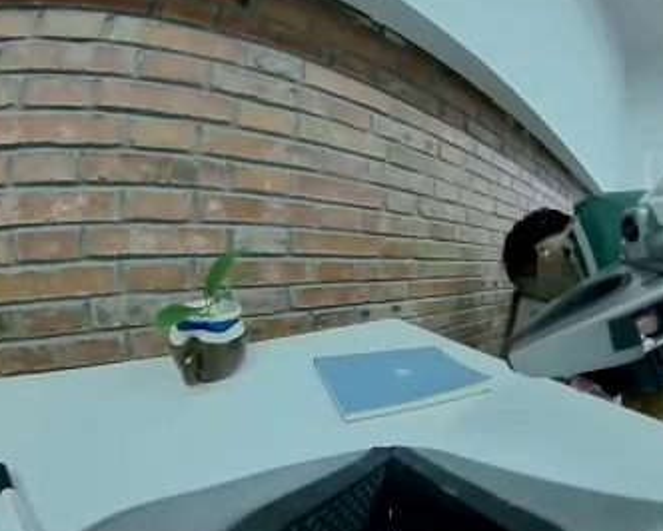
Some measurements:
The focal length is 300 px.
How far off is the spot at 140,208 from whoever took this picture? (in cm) 47.9 cm or so.
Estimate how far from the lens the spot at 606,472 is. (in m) Close to 0.173 m.
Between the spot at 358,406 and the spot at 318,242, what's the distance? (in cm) Roughly 40.6 cm.
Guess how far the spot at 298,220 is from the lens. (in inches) Its depth is about 24.9 in.
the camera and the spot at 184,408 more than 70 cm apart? no
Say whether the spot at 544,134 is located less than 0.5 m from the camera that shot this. no
